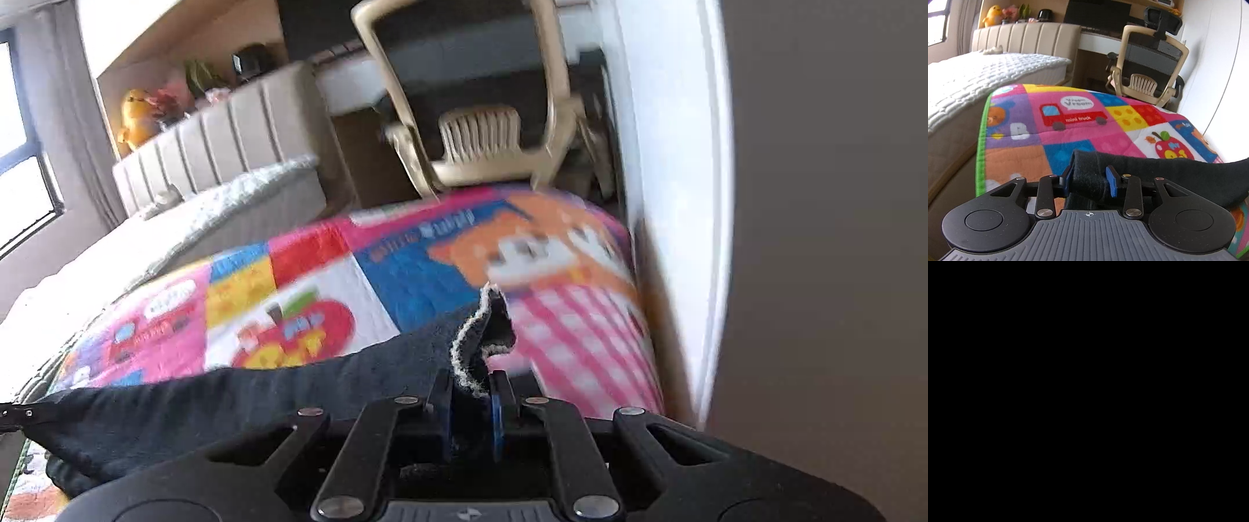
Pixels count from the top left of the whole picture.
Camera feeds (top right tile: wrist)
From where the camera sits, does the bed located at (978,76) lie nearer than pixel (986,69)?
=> yes
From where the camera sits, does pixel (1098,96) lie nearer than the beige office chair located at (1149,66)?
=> yes
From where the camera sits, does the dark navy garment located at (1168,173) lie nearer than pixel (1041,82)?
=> yes
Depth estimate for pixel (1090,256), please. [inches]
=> around 1.5 in
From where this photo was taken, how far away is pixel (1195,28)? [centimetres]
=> around 76.3 cm
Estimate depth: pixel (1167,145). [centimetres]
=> around 34.6 cm
